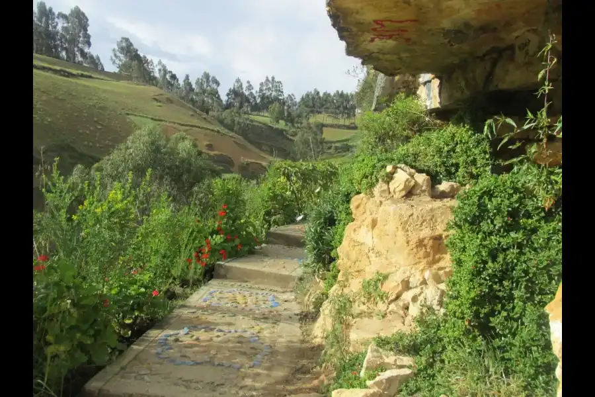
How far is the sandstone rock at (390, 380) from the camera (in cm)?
245.7
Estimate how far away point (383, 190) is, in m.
4.25
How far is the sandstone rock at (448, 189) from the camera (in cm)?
417.2
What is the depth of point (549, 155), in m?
2.93
